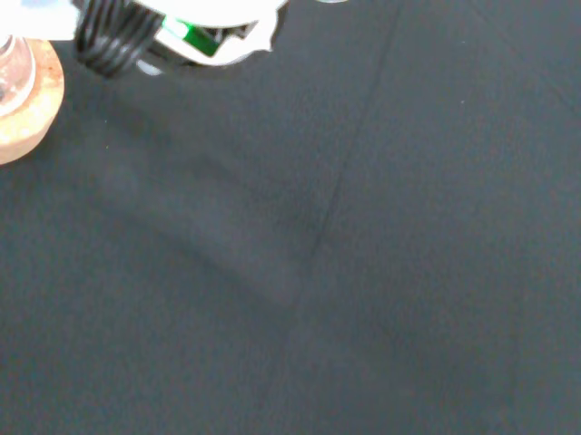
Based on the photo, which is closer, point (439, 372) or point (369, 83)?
point (439, 372)

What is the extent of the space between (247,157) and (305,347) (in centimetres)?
13.1

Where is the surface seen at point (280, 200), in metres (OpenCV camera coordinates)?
(-0.009, -0.012, 0.377)

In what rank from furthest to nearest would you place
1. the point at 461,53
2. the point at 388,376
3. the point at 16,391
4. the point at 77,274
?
the point at 461,53
the point at 388,376
the point at 77,274
the point at 16,391

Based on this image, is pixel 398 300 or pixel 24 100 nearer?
pixel 24 100

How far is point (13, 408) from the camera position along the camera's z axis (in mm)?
256

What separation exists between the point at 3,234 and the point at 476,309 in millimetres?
357

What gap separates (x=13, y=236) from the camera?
0.904 ft

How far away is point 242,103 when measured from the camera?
380mm

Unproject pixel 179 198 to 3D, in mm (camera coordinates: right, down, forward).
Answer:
(-68, -12, 333)

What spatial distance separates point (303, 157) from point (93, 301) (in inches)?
7.05

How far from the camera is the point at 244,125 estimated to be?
37.6cm

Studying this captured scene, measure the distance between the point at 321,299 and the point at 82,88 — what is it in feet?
0.65

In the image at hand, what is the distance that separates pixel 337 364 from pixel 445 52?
33.2 centimetres

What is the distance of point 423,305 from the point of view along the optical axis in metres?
0.43

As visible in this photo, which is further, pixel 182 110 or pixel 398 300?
pixel 398 300

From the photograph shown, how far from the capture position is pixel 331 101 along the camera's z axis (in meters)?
0.43

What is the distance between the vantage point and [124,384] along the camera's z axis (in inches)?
11.31

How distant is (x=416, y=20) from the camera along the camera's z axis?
52.6 centimetres

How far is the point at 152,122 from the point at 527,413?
0.38m

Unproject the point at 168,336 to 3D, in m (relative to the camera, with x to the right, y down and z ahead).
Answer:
(-0.069, 0.065, 0.307)

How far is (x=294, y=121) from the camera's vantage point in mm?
403

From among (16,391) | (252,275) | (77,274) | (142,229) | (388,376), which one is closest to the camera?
(16,391)
